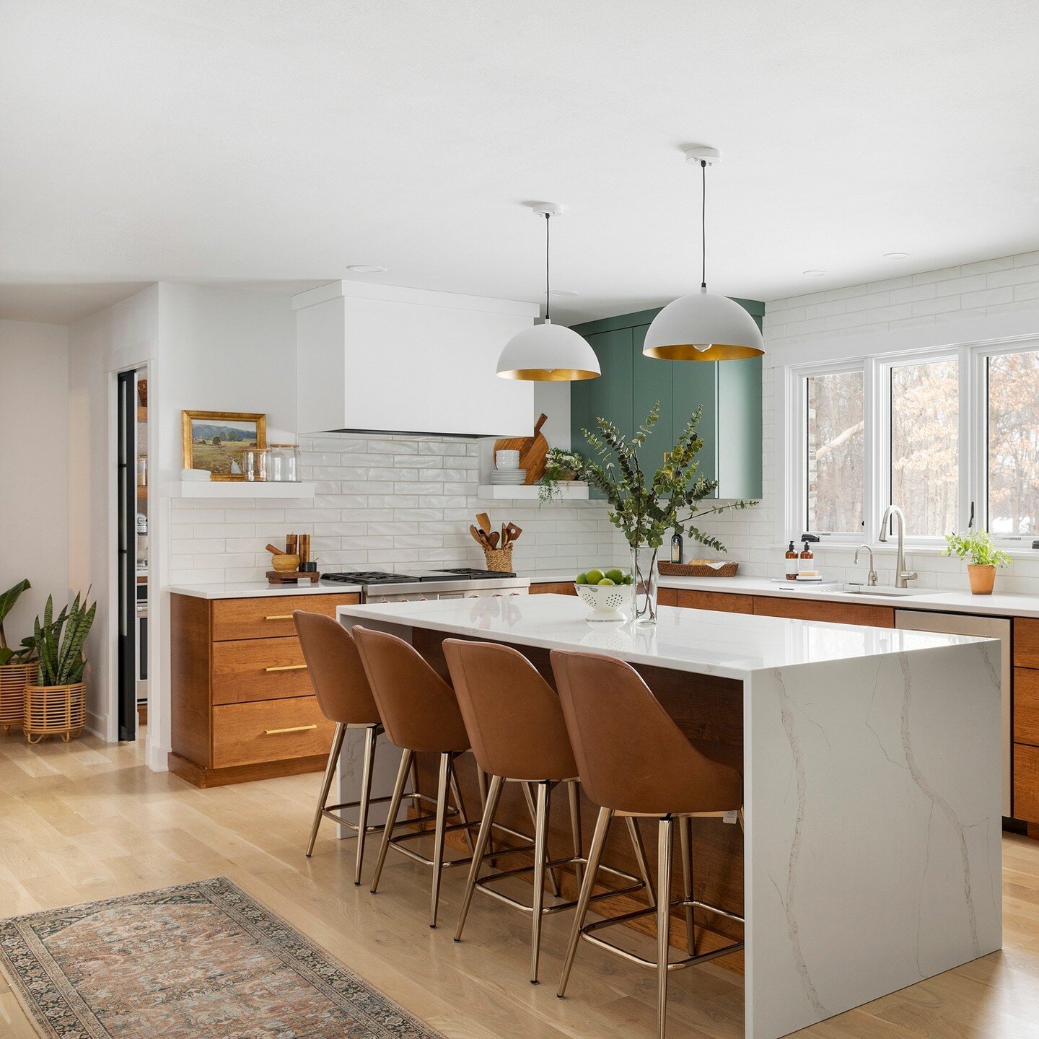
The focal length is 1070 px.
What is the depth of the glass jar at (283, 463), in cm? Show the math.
Edges: (283, 444), (283, 482)
True size ≈ 20.6 cm
Size in the image = 482 − 444 = 38 px
Depth = focal length × true size ÷ size in the image = 1070 × 20.6 ÷ 38 = 580.1 cm
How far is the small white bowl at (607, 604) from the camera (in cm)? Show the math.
Edges: (575, 588), (633, 590)
True size ≈ 19.8 cm
Size in the image = √((633 − 575)² + (590 − 588)²) = 58 px
Depth = focal length × true size ÷ size in the image = 1070 × 19.8 ÷ 58 = 365.3 cm
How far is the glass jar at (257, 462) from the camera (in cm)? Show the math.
Edges: (255, 447), (255, 481)
True size ≈ 18.1 cm
Size in the image = 481 − 447 = 34 px
Depth = focal length × true size ÷ size in the image = 1070 × 18.1 ÷ 34 = 569.6 cm
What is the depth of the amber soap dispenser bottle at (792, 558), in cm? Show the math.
Edges: (791, 541), (791, 580)
True size ≈ 21.5 cm
Size in the image = 580 − 541 = 39 px
Depth = focal length × true size ÷ size in the image = 1070 × 21.5 ÷ 39 = 589.9 cm
